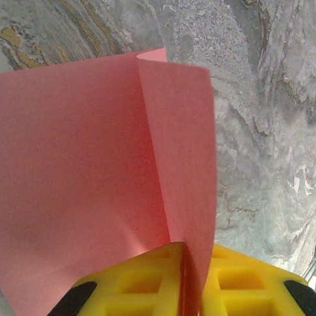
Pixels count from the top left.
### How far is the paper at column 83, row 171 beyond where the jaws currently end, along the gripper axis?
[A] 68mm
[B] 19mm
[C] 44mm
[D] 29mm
B

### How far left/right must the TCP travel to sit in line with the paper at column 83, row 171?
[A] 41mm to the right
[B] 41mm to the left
B

